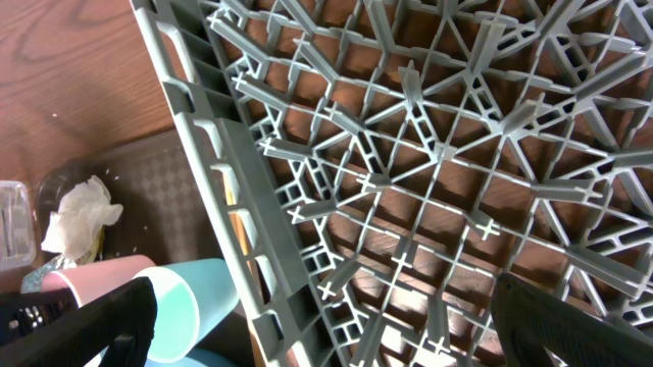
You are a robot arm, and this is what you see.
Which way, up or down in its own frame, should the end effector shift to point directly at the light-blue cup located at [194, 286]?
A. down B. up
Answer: A
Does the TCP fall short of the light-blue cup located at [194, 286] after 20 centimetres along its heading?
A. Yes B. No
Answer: B
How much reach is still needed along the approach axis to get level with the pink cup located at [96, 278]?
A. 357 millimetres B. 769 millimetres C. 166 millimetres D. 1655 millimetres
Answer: C
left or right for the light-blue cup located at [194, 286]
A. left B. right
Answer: A
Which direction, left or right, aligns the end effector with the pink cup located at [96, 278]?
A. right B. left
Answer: B
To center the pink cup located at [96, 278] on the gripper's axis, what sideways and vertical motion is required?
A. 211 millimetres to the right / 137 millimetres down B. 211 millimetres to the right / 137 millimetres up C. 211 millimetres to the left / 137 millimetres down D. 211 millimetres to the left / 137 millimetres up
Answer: C
